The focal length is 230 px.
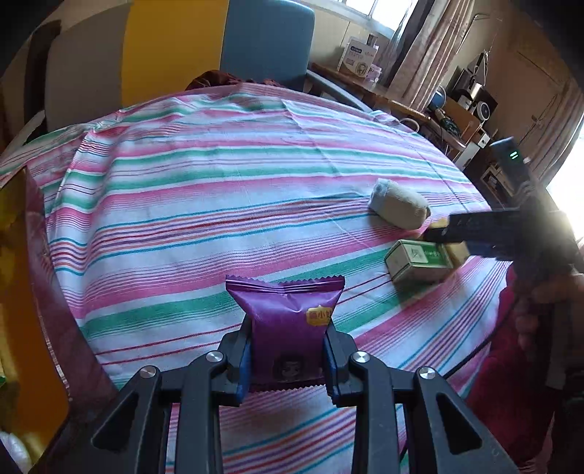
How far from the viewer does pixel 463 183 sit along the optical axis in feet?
1.553

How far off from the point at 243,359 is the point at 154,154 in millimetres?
251

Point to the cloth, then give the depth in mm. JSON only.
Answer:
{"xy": [398, 208], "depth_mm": 223}

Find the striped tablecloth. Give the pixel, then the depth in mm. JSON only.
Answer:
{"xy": [219, 182], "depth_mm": 212}

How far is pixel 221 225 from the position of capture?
184 mm

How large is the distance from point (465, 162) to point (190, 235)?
2596mm

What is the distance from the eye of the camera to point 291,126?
32.5 centimetres

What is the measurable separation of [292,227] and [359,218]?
3.30 inches

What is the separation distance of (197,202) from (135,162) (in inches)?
4.24

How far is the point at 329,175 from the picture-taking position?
27.1cm

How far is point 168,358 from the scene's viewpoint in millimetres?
114

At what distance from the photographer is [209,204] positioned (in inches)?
7.59

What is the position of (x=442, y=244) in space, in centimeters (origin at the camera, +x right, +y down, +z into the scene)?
(16.9, -1.1, 20.2)

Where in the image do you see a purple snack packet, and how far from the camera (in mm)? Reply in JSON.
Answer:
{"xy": [288, 321], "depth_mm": 89}

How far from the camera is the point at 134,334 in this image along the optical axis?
4.50 inches

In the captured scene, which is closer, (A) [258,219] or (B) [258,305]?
(B) [258,305]

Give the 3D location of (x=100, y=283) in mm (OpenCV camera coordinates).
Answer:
(-139, 21, 123)

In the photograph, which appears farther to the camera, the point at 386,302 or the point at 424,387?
the point at 386,302

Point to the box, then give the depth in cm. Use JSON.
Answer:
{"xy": [420, 261], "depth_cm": 18.1}

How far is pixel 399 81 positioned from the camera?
103.8 cm

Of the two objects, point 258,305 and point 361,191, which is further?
point 361,191

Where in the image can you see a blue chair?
(266, 37)
